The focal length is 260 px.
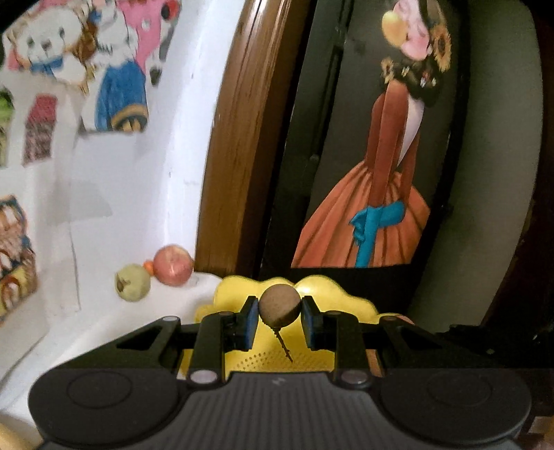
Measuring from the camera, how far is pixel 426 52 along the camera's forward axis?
618mm

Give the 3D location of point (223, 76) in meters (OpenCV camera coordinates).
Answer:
(-0.088, -0.263, 0.345)

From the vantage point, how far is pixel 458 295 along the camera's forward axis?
0.97m

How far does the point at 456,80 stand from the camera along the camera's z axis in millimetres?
729

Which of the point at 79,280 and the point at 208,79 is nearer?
the point at 79,280

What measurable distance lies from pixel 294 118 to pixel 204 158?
0.916 ft

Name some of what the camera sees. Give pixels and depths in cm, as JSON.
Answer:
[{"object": "small round brown fruit", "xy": [279, 306], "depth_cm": 13.4}, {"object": "yellow scalloped bowl", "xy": [322, 291], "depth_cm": 28.7}]

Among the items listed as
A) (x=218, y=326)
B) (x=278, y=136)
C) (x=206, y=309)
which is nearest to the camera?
(x=218, y=326)

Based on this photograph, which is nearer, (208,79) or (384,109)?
(208,79)

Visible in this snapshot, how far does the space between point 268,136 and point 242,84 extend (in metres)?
0.13

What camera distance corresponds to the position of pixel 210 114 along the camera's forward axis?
37.2 cm

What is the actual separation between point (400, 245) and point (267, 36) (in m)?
0.84

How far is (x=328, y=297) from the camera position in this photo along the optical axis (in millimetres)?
284

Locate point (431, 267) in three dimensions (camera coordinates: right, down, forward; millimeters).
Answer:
(871, 152, 1275)

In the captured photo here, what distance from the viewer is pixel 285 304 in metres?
0.14

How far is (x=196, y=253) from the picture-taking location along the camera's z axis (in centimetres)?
44.8

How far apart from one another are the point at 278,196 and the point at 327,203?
15.2cm

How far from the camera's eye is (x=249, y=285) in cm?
26.4
